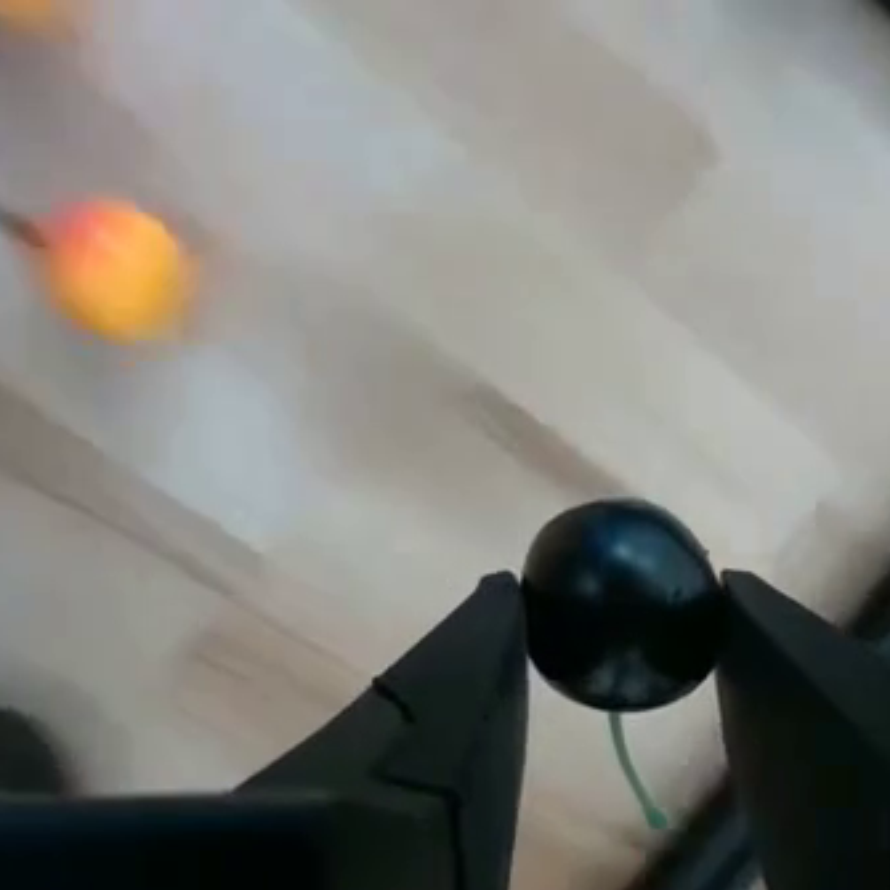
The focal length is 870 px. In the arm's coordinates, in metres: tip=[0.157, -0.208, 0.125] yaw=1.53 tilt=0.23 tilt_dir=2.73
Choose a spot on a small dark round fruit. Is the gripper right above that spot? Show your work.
Small dark round fruit: pixel (617, 591)
Where the gripper would land: (641, 623)
Error right in the image: about -0.005 m
Error up in the image: about 0.007 m
Image right, in the arm's axes = (cos(yaw), sin(yaw)) = (cos(1.53), sin(1.53)) = (0.041, 0.999)
Image up, in the arm's axes = (-sin(yaw), cos(yaw)) = (-0.999, 0.041)
Move = error right * image right + error up * image up = -0.005 * (0.041, 0.999) + 0.007 * (-0.999, 0.041) = (-0.007, -0.005) m
New position = tip + move = (0.157, -0.208) + (-0.007, -0.005) = (0.150, -0.213) m
Length of the move = sqrt((-0.007)^2 + (-0.005)^2) = 0.009 m
Lined up (within 0.02 m)? 0.009 < 0.02, so yes
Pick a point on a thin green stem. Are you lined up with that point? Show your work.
Thin green stem: pixel (630, 771)
Where the gripper would land: (641, 623)
Error right in the image: about 0.024 m
Error up in the image: about -0.093 m
Image right, in the arm's axes = (cos(yaw), sin(yaw)) = (cos(1.53), sin(1.53)) = (0.041, 0.999)
Image up, in the arm's axes = (-sin(yaw), cos(yaw)) = (-0.999, 0.041)
Move = error right * image right + error up * image up = 0.024 * (0.041, 0.999) + (-0.093) * (-0.999, 0.041) = (0.094, 0.020) m
New position = tip + move = (0.157, -0.208) + (0.094, 0.020) = (0.251, -0.188) m
Length of the move = sqrt(0.094^2 + 0.020^2) = 0.096 m
Lined up (within 0.02 m)? 0.096 >= 0.02, so no
